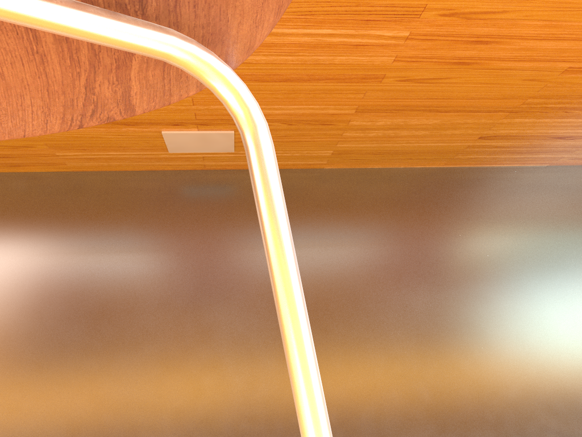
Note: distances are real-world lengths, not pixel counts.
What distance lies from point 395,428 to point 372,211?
0.42m

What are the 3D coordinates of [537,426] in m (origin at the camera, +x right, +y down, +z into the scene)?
(0.48, 0.40, 0.97)

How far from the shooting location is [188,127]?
80cm

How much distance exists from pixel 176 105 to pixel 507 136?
1.91 feet

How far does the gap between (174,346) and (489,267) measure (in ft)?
2.12

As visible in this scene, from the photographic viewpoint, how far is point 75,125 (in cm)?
22

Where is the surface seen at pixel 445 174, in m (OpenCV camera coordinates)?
(0.33, -0.09, 1.06)

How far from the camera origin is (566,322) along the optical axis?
1.03m

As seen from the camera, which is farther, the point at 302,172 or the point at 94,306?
the point at 302,172

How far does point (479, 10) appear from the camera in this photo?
53 centimetres

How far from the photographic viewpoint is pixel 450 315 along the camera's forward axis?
100 cm

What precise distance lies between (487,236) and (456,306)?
16cm

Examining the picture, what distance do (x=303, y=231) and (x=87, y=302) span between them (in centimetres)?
43

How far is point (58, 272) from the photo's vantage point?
938mm

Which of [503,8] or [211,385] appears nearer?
[503,8]

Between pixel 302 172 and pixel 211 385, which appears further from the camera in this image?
pixel 302 172

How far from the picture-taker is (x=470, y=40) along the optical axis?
0.59 m

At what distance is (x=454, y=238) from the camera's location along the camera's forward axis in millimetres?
1037

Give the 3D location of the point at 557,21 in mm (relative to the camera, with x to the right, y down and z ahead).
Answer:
(295, -217, 557)

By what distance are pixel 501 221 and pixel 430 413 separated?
42cm

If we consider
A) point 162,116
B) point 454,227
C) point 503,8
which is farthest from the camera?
point 454,227

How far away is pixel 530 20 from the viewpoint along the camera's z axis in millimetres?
553

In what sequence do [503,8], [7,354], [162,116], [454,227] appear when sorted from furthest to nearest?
[454,227] > [7,354] > [162,116] > [503,8]
